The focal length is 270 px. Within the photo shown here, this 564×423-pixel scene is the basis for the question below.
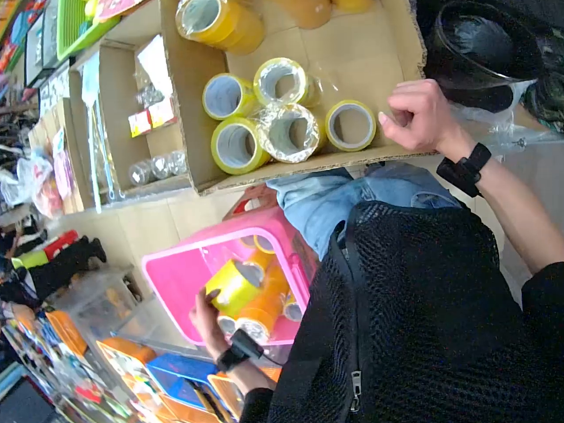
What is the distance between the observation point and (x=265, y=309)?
0.824 metres

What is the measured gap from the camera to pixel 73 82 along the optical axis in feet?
1.942

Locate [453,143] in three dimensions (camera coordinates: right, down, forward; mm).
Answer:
(203, -80, 271)

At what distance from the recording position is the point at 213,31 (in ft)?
1.192

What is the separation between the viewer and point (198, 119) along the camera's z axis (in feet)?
1.489

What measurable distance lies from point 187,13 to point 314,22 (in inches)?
9.73

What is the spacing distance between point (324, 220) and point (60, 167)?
802mm

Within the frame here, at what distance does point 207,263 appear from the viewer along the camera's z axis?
1.067 m

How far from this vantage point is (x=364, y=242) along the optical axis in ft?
1.036

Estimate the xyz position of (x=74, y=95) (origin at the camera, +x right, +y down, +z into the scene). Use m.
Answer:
(-0.651, -0.356, 0.611)

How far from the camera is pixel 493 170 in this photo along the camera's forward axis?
0.247 m

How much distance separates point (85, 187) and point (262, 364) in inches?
28.52

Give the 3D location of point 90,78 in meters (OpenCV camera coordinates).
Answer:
(-0.594, -0.405, 0.614)

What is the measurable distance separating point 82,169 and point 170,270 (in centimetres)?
47.2

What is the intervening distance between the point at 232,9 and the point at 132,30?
0.314 m

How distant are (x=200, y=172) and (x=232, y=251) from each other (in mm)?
592

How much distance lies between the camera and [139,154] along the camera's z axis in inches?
24.44

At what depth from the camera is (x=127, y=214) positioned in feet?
5.754
